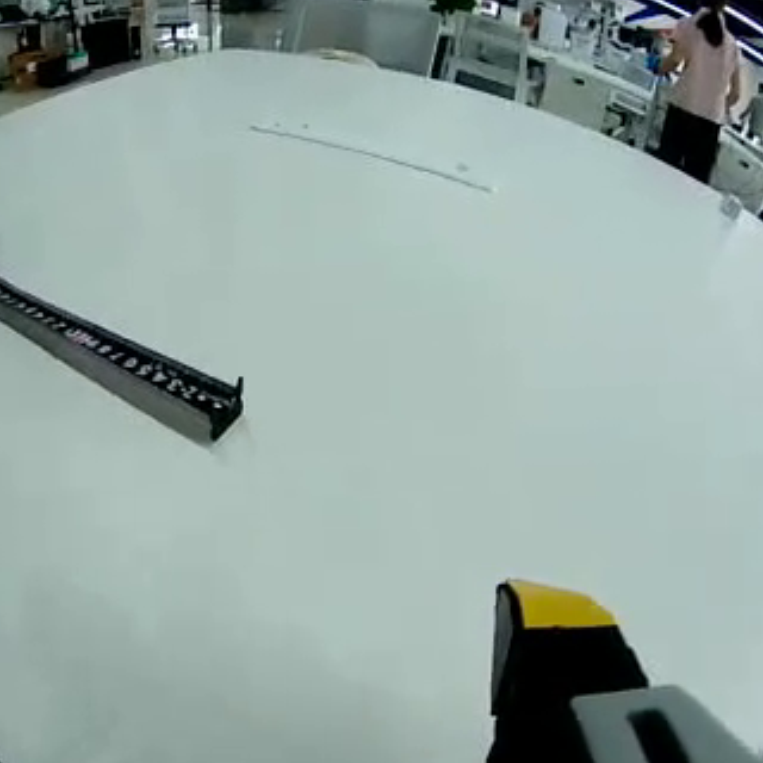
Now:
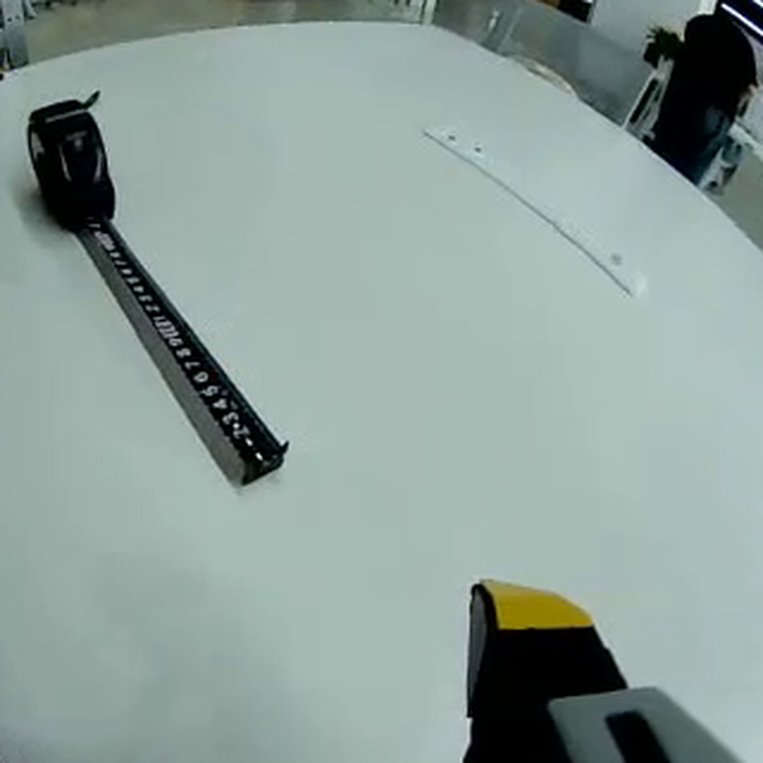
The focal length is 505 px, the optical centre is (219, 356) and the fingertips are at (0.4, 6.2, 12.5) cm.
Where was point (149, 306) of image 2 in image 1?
[54, 325]
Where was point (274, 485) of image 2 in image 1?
[244, 431]
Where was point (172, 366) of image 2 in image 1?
[97, 364]
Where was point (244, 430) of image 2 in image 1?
[192, 389]
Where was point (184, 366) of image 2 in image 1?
[110, 358]
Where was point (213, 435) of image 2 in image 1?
[162, 406]
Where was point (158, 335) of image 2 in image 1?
[73, 344]
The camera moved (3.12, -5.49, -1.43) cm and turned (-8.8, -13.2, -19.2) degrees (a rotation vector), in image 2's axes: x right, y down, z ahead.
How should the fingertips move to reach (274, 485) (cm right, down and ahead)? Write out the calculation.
In image 1: (244, 431)
Lens distortion: small
Corrected for the turn = (244, 431) rotated by (8.8, 13.2, 19.2) degrees = (347, 379)
Shift in y = 379 - 485 = -106 px
Pixels from centre = 379 - 356 = 23 px
Depth = (focal length * move down - pixels from centre * move ahead) / shift = (505 * (-5.49) - 23 * (-1.43)) / (-106) = (-2772.45 - (-32.89)) / (-106) = -2739.56 / (-106) = 25.8 cm
Right of the camera ≈ 2.9 cm
Down from the camera ≈ 6.8 cm
Offset = (right, down, depth) - fingertips = (2.9, 6.8, 25.8) - (0.4, 6.2, 12.5) = (2.5, 0.6, 13.3) cm
Is that point where the fingertips would close? no
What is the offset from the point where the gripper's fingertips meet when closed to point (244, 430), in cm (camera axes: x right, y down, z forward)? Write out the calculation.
In image 1: (192, 389)
Lens distortion: small
Corrected for the turn = (192, 389) rotated by (8.8, 13.2, 19.2) degrees = (311, 321)
Shift in y = 321 - 430 = -109 px
Pixels from centre = 321 - 356 = -35 px
Depth = (focal length * move down - pixels from centre * move ahead) / shift = (505 * (-5.49) - (-35) * (-1.43)) / (-109) = (-2772.45 - 50.05) / (-109) = -2822.5 / (-109) = 25.9 cm
Right of the camera = (x - centre x) * depth / focal length = (244 - 219) * 25.9 / 505 = 1.3 cm
Down from the camera = (y - centre y) * depth / focal length = (430 - 356) * 25.9 / 505 = 3.8 cm
Offset = (right, down, depth) - fingertips = (1.3, 3.8, 25.9) - (0.4, 6.2, 12.5) = (0.9, -2.4, 13.4) cm
Is that point where the fingertips would close? no
